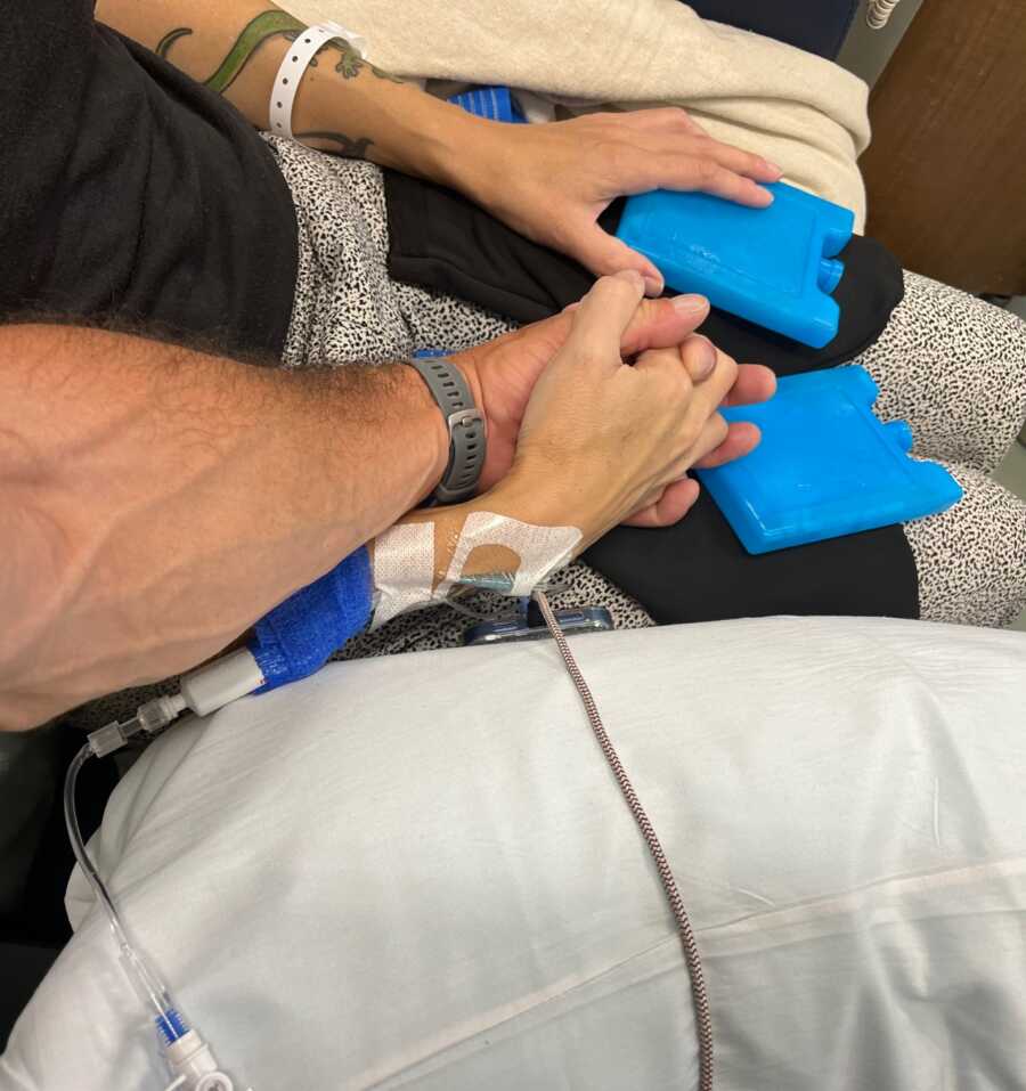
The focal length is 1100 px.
Question: To pick up the blue gel ice pack near (823, 466), how wide is it across in millimetres? Roughly is fine. Say it as you would aloud.
Answer: eighty-five millimetres

Question: Depth reading at the blue gel ice pack near (823, 466) in millimetres? Roughly is fine. Say it as you would aloud.
Answer: five hundred sixty-nine millimetres

Question: Figure out the length of the white wristband near (299, 67). Answer in millimetres. Roughly is fine. Say it as you would aloud.
Answer: sixty-eight millimetres

